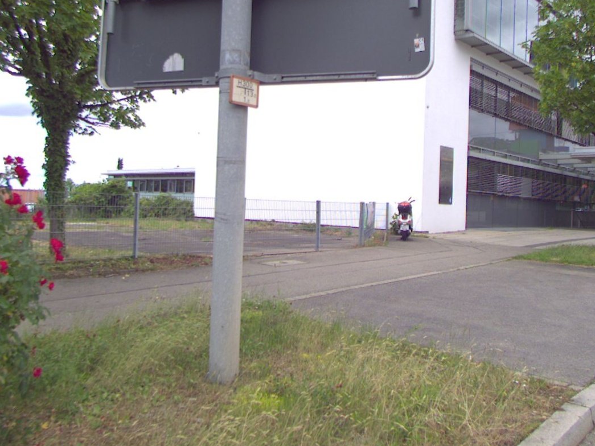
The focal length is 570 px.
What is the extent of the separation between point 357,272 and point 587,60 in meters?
7.56

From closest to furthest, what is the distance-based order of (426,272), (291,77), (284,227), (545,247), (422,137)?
(291,77) → (426,272) → (545,247) → (422,137) → (284,227)

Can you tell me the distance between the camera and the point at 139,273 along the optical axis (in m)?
8.95

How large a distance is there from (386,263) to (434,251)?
2.85 metres

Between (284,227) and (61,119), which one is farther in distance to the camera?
(284,227)

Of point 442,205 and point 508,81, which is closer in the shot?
point 442,205

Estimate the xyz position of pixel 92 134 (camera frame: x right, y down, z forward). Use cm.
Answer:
(-414, -172, 1124)

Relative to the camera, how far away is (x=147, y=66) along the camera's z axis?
459cm

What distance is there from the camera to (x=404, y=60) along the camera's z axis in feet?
12.9

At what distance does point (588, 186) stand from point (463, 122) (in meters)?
15.8

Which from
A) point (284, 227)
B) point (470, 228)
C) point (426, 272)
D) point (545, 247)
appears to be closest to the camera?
point (426, 272)

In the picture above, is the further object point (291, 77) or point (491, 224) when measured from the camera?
point (491, 224)

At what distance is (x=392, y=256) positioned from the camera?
12206 mm

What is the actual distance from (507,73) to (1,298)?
73.1ft

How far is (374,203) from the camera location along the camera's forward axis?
18579 millimetres

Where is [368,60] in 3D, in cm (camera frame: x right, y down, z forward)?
(51, -112, 402)

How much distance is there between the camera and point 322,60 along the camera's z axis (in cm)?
413

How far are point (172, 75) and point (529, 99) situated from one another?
964 inches

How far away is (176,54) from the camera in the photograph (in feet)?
14.8

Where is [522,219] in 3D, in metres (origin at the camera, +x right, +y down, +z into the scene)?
(10.10, -0.15, 25.73)

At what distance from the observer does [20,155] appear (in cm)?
325

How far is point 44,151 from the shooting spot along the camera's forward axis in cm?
959

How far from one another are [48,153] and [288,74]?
7.05 meters
